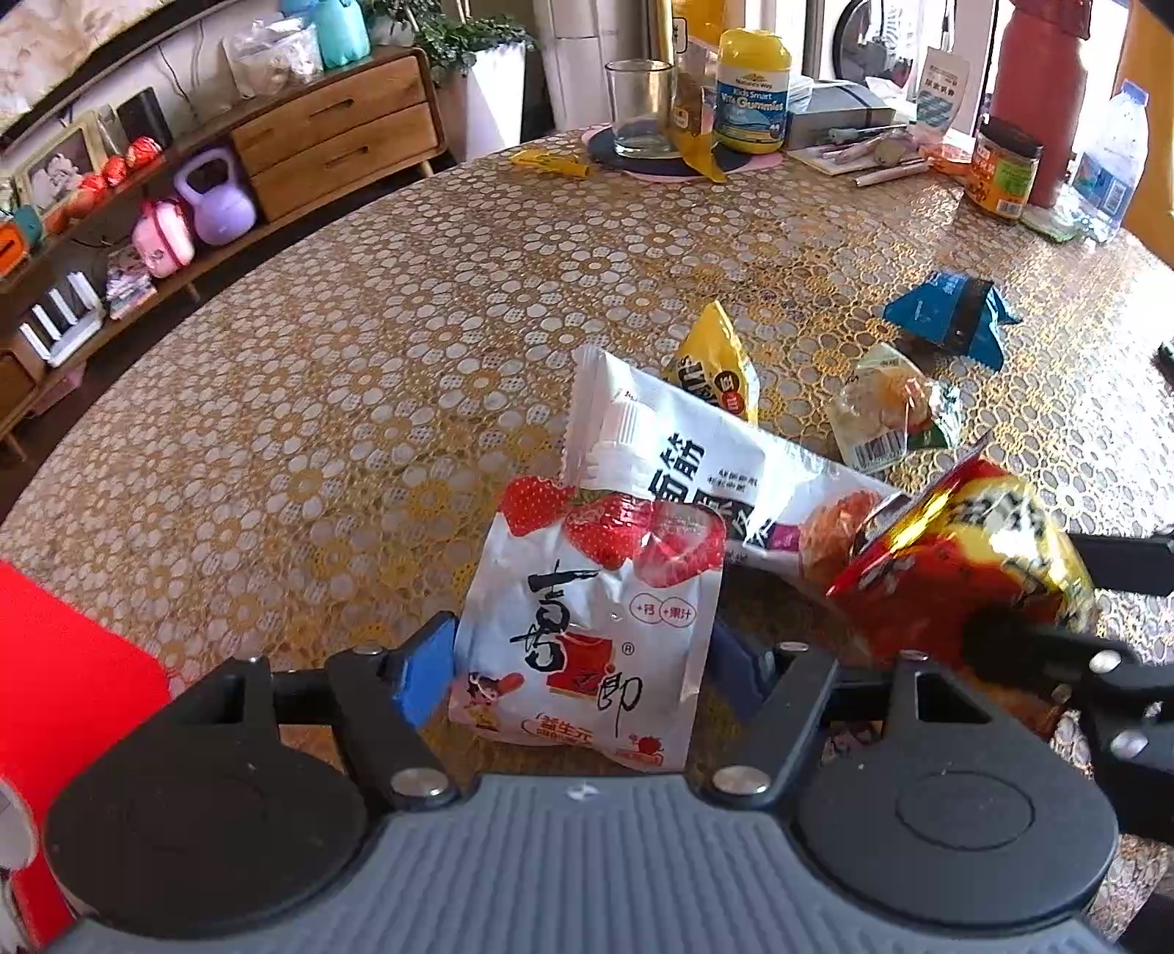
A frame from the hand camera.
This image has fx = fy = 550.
<question>Let's figure out how wide the white strawberry drink pouch at pixel 593,604 is. (Unit: cm)</question>
<answer>It measures about 6.3 cm.</answer>
<question>Measure the box at pixel 841,104 to the white strawberry drink pouch at pixel 593,604, straight line. (Unit: cm)</question>
<answer>About 52.3 cm, straight-line.</answer>
